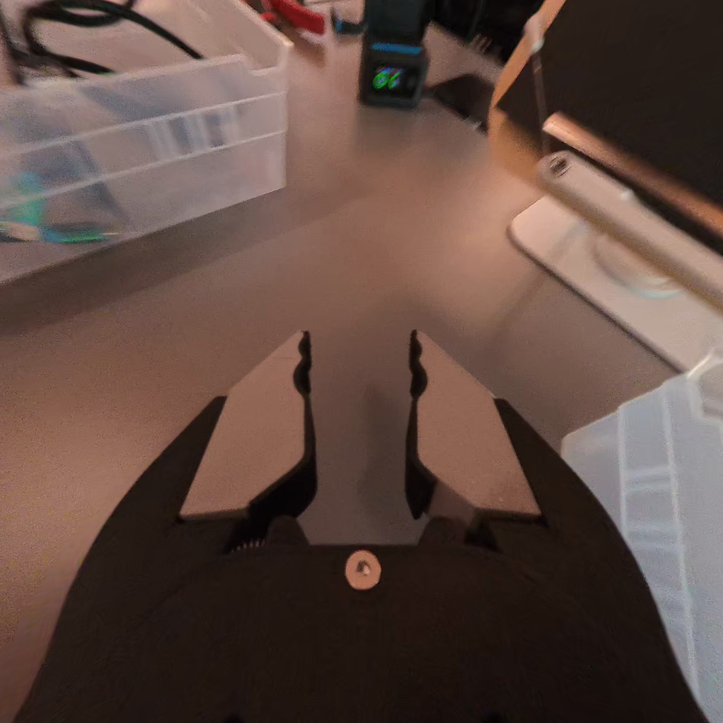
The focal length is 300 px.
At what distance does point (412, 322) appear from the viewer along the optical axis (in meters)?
0.241

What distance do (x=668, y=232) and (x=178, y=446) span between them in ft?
0.853

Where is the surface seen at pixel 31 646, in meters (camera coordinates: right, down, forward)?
(-0.145, 0.125, 0.133)

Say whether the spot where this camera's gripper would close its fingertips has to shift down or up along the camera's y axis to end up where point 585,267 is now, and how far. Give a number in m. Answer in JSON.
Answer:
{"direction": "up", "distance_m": 0.075}

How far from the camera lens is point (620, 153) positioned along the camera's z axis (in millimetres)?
182

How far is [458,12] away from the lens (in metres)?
1.459

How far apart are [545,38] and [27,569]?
40.7 centimetres

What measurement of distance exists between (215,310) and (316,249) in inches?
3.87

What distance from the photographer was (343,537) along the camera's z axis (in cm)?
16.8

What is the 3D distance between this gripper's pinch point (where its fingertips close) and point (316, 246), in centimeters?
14.5

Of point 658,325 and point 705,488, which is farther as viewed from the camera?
point 658,325

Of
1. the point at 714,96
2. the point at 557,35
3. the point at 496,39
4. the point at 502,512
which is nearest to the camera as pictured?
the point at 502,512

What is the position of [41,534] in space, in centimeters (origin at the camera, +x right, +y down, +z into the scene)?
(-16.0, 8.6, 15.2)

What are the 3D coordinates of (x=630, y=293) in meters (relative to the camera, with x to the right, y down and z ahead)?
(0.249, -0.063, 0.282)

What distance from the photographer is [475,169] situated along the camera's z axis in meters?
0.343

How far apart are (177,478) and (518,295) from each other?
0.921ft

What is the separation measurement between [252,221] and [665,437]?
0.309 meters

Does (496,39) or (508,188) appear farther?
(496,39)

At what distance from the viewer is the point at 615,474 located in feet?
0.508

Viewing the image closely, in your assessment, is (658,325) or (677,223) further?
(658,325)

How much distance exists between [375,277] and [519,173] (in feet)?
0.417

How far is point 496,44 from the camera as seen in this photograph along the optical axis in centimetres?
159.0

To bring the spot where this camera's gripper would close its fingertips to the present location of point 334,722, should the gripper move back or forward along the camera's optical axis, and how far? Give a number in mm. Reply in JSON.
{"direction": "back", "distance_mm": 117}

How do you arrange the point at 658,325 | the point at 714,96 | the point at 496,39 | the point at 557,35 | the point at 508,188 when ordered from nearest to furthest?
the point at 714,96 → the point at 557,35 → the point at 658,325 → the point at 508,188 → the point at 496,39

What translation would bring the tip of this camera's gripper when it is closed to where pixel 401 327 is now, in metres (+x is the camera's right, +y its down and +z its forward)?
(0.032, -0.013, 0.084)

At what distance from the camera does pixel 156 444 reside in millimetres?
177

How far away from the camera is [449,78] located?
433 mm
